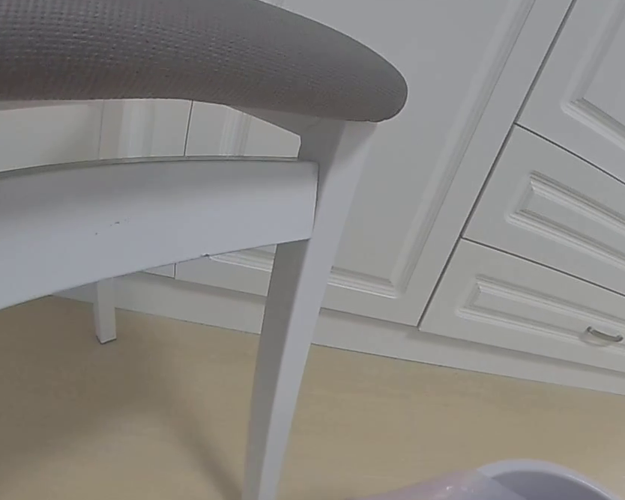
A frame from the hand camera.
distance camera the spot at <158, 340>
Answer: 60.6 cm
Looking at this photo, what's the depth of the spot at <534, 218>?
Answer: 53.7 cm
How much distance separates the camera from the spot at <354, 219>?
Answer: 56.6 cm
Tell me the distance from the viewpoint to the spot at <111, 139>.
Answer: 45.3 cm
